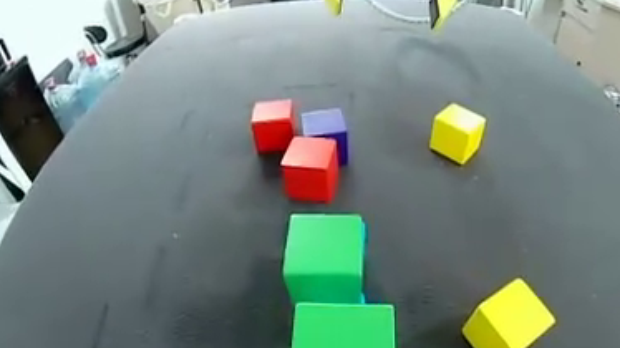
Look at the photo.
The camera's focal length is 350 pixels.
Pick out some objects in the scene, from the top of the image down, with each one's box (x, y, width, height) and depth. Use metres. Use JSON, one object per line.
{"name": "red cube", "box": [250, 99, 45, 55], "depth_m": 0.249}
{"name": "yellow cube", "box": [429, 104, 57, 60], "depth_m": 0.235}
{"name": "purple cube", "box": [302, 108, 46, 58], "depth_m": 0.238}
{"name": "red cube", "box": [282, 136, 58, 68], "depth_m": 0.213}

